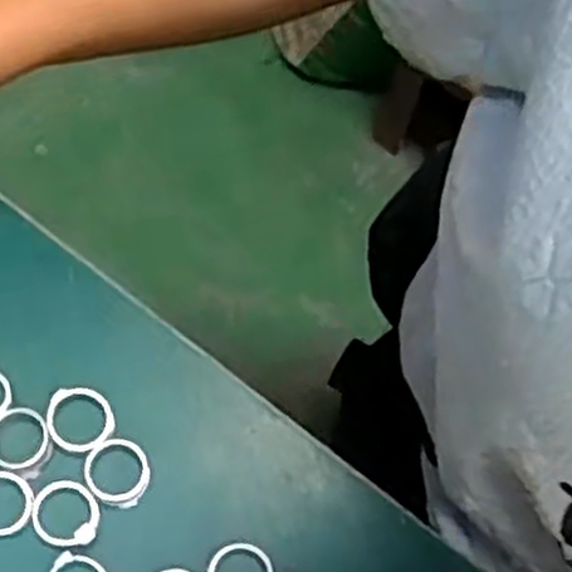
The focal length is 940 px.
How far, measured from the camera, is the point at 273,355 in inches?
46.17

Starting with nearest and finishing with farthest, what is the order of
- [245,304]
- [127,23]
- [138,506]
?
1. [138,506]
2. [127,23]
3. [245,304]

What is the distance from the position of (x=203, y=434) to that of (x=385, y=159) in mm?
947

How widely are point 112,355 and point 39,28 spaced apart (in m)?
0.143

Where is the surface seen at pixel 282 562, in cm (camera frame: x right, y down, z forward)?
(-0.1, 11.6, 38.3)

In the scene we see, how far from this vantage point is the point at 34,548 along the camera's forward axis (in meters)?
0.372

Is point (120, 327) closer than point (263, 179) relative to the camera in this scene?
Yes

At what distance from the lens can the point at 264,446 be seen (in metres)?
0.404

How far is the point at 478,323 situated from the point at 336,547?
0.140 meters

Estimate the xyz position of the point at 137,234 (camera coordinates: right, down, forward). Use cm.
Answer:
(-19.2, -6.6, 121.4)

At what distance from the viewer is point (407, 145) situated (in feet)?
4.330

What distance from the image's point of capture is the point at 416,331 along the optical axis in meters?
0.497

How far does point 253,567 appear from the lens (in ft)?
1.238

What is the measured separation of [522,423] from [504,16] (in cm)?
12.9

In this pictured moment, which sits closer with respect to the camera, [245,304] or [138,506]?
[138,506]

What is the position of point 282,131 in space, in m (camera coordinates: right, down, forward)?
(-0.006, -0.205, 1.282)

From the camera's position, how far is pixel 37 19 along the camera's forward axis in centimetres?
40.7

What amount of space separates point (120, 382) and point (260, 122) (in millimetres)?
914

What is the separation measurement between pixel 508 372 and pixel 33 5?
0.848 feet

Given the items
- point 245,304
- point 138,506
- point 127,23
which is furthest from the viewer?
point 245,304

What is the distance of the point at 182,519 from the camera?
1.267 ft

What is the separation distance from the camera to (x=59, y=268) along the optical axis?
0.427 meters
